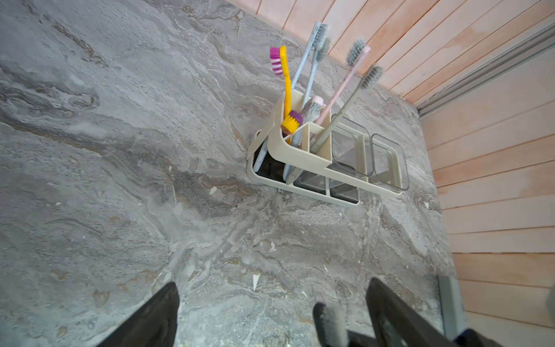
How far away from the fingertips is the pink toothbrush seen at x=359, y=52?
A. 10.4 cm
B. 5.4 cm
C. 19.8 cm
D. 37.7 cm
C
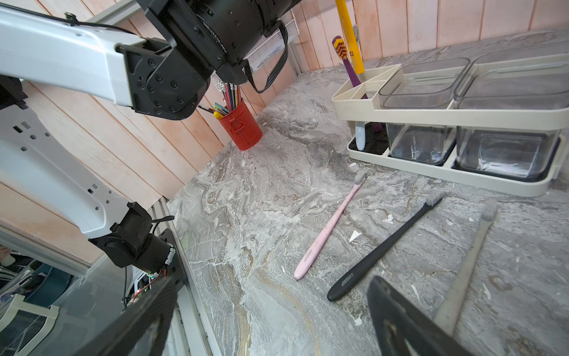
How far away from the fingertips is the yellow toothbrush seen at x=356, y=52?
A. 55.8 cm
B. 99.1 cm
C. 31.5 cm
D. 175.7 cm
C
